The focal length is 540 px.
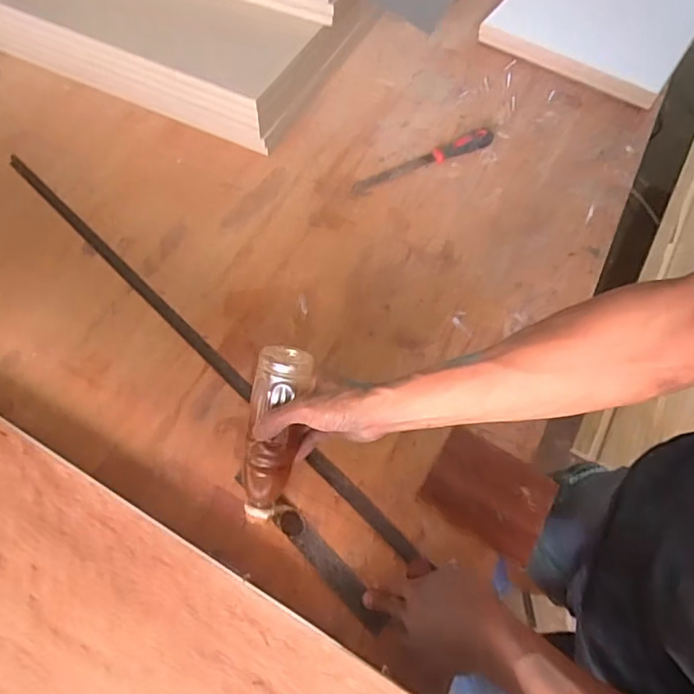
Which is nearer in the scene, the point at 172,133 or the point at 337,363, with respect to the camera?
the point at 337,363

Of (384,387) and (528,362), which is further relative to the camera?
(384,387)

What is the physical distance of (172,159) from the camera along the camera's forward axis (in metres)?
0.894

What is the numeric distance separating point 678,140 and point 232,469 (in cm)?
193.5

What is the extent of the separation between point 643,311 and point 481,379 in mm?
136

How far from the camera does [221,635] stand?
1.259 feet

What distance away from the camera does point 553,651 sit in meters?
0.398

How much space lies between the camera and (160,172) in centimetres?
88.7

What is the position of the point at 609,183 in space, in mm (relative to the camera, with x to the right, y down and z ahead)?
(422, -264, 873)

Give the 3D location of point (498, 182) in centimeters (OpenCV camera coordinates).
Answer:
(24.9, -27.0, 88.5)

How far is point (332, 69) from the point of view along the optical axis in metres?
0.913

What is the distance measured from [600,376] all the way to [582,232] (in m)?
0.491

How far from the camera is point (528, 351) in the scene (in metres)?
0.445

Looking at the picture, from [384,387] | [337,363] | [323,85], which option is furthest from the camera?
[323,85]

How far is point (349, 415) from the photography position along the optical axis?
533mm

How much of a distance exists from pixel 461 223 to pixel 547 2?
2.047ft

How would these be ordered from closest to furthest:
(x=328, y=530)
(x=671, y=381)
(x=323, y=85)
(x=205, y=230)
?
(x=671, y=381)
(x=328, y=530)
(x=205, y=230)
(x=323, y=85)

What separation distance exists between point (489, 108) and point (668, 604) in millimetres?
824

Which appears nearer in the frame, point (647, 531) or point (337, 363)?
point (647, 531)

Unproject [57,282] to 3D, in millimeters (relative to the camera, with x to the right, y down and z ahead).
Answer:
(-419, -94, 765)

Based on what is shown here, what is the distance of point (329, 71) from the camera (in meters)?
0.912

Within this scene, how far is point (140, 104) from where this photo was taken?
0.933 metres

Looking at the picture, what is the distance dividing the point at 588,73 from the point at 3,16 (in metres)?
1.045
